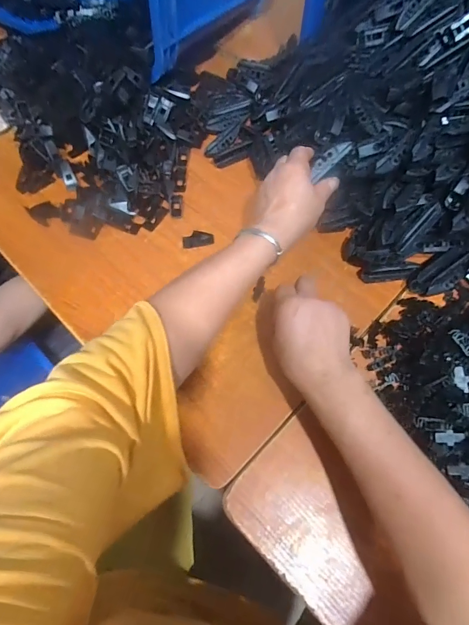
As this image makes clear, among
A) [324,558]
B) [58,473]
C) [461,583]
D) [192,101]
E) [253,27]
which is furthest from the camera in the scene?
[253,27]

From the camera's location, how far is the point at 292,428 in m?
0.379

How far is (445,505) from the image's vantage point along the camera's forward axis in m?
0.257

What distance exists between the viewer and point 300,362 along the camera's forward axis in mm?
337

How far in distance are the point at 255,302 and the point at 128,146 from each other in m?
0.298

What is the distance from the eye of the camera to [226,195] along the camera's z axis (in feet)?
1.703

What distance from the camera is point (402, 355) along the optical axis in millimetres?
404

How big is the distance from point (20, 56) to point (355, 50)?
0.523 m

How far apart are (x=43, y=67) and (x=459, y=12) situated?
0.578 m

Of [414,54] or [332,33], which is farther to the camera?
[332,33]

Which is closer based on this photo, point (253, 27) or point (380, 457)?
point (380, 457)

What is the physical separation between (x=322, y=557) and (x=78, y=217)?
491 millimetres

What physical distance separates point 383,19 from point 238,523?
2.057 feet

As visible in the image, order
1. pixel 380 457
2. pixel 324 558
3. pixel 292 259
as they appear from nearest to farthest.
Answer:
pixel 380 457 → pixel 324 558 → pixel 292 259

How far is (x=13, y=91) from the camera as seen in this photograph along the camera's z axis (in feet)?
1.920

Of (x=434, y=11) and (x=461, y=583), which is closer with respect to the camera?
(x=461, y=583)

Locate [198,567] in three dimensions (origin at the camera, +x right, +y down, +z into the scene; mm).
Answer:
(-57, 406, 572)

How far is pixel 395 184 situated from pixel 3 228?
0.518 m

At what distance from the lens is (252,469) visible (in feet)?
1.196

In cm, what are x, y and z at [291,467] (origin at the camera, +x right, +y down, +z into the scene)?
(5.8, 15.7, 36.2)

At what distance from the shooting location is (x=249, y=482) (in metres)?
0.358

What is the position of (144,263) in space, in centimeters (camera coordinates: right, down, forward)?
(-11.9, -6.5, 47.6)

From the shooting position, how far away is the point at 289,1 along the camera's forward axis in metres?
0.686
